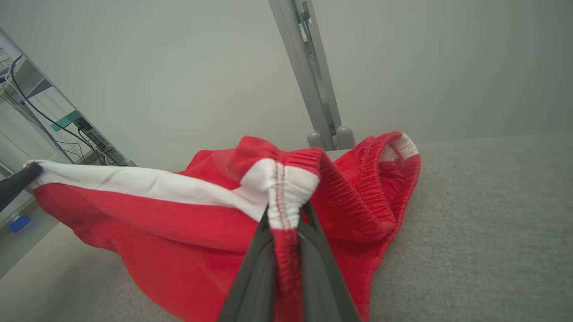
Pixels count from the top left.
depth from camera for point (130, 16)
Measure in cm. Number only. 56.2
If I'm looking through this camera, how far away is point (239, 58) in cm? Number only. 53.3
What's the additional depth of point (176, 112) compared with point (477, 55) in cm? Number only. 37.6
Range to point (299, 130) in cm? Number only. 61.1
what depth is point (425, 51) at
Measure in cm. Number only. 38.6
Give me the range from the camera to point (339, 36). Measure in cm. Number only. 42.6
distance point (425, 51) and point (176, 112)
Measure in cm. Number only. 70.9
